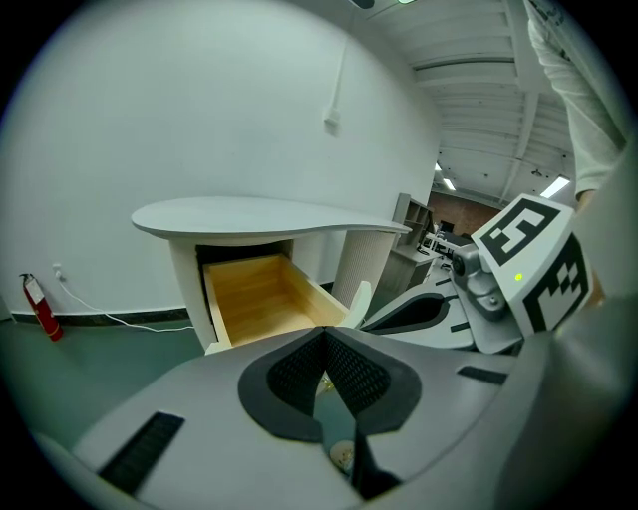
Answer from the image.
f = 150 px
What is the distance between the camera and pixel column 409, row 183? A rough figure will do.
147 centimeters

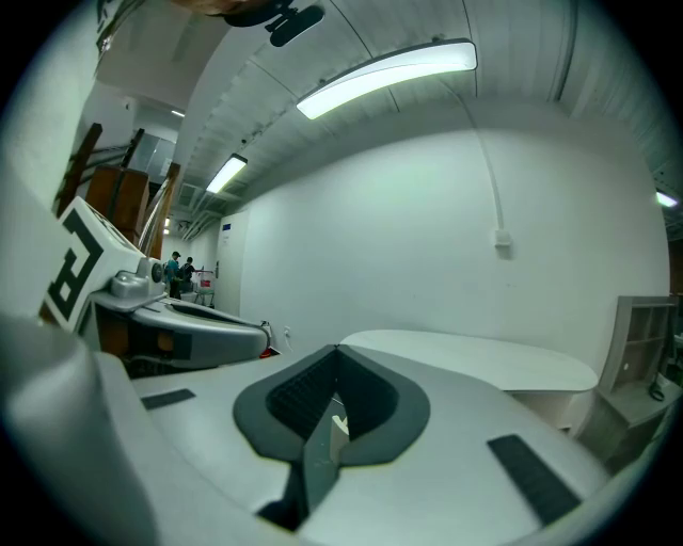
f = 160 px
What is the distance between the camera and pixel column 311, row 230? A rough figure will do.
152 centimeters

